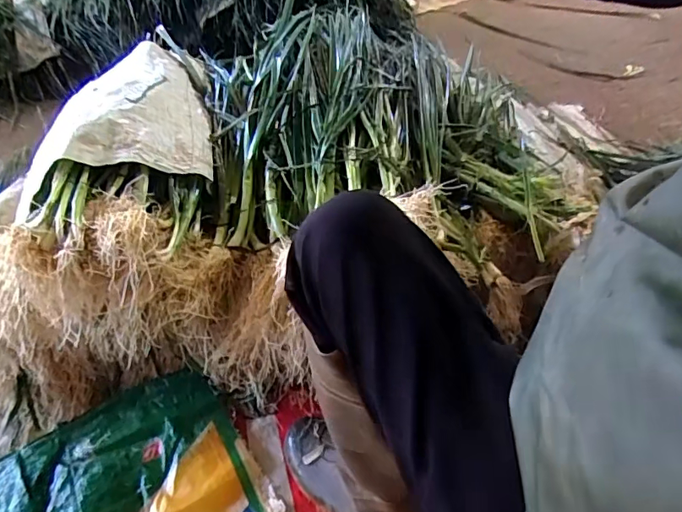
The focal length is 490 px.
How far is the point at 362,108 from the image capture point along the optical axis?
79.8 centimetres

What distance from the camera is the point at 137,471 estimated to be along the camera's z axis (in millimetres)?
703

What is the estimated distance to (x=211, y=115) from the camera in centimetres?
90.7

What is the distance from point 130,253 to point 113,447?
0.320 meters

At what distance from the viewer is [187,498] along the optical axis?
2.179ft

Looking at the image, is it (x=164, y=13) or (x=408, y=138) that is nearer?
(x=408, y=138)

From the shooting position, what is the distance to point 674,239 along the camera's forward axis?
0.583ft

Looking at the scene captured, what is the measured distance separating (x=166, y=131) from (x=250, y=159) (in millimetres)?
152

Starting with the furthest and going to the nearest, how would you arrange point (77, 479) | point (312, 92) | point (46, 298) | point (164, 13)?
point (164, 13) → point (312, 92) → point (77, 479) → point (46, 298)

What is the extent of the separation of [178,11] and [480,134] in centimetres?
119.9

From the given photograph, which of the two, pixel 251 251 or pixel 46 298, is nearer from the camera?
pixel 46 298

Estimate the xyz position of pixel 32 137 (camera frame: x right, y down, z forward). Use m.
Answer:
(-0.880, -0.339, 1.398)

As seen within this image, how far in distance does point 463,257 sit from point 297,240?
1.059 ft

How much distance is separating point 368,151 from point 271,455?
0.473m

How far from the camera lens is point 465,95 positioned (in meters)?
0.932

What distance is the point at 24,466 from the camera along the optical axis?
2.353ft

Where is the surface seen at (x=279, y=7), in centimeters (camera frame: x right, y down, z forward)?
(-19.0, -76.6, 150.0)

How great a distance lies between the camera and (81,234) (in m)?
0.621

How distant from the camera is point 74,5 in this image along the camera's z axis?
159.8 centimetres

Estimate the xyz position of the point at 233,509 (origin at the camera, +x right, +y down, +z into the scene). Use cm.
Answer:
(-14.4, 33.9, 65.7)

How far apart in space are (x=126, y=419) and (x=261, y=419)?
21.4 cm

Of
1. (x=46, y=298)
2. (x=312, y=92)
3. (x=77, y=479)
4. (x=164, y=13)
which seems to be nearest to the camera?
(x=46, y=298)

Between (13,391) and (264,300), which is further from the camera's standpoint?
(13,391)
